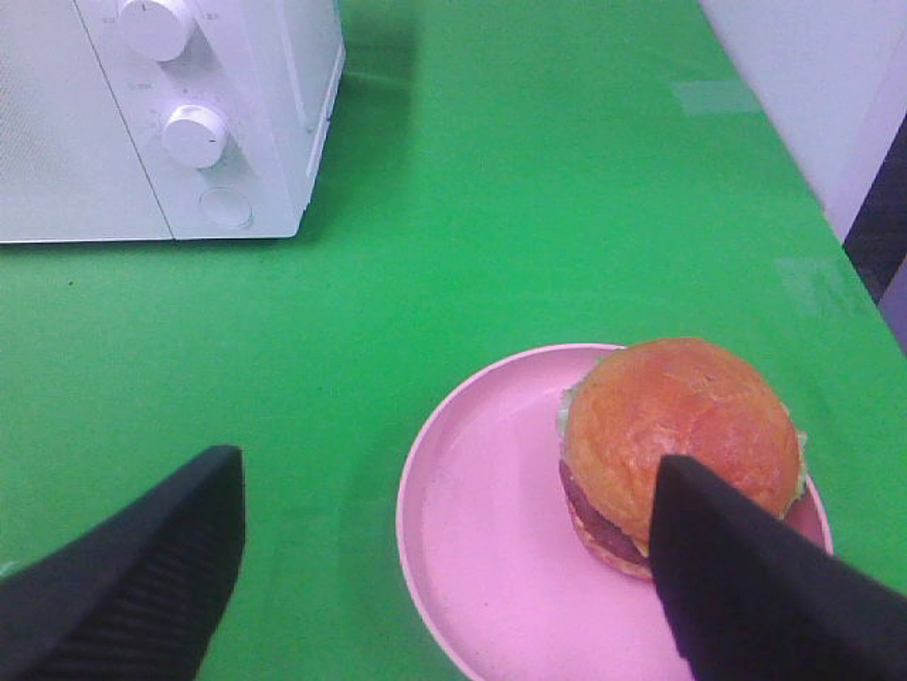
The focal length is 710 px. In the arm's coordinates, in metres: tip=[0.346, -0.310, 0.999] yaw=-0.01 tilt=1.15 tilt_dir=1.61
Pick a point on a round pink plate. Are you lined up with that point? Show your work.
Round pink plate: at (482, 539)
Spot straight below the gripper: below the image
Offset right in the image ≈ -0.002 m
Offset up in the image ≈ 0.116 m
Image right, in the arm's axes = (cos(yaw), sin(yaw)) = (cos(-0.01), sin(-0.01)) = (1.000, -0.010)
Image up, in the arm's axes = (-sin(yaw), cos(yaw)) = (0.010, 1.000)
Move = offset right × image right + offset up × image up = -0.002 × (1.000, -0.010) + 0.116 × (0.010, 1.000) = (-0.001, 0.116) m
Goal = tip + move = (0.346, -0.310) + (-0.001, 0.116) = (0.345, -0.194) m
Distance to move = √((-0.001)² + 0.116²) = 0.116 m
Lined up (within 0.02 m)? 0.116 ≥ 0.02, so no
